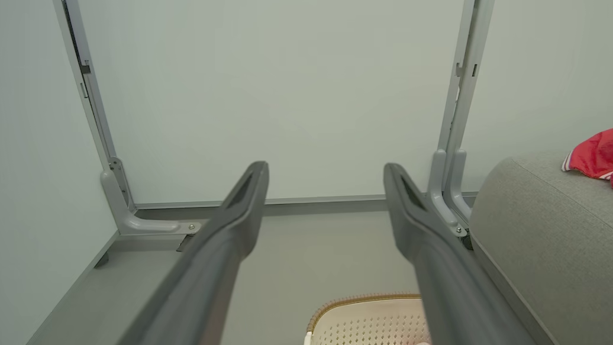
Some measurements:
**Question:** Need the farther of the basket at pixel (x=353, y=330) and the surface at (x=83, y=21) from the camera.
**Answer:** I'd go with the surface at (x=83, y=21).

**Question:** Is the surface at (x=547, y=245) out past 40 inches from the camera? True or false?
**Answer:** False.

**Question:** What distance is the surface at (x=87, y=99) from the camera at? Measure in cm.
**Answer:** It's roughly 65.1 centimetres from the lens.

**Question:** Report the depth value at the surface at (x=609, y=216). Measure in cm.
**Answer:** Depth: 41.3 centimetres.

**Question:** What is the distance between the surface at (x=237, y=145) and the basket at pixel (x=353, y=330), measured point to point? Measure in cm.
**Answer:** roughly 55.2 centimetres

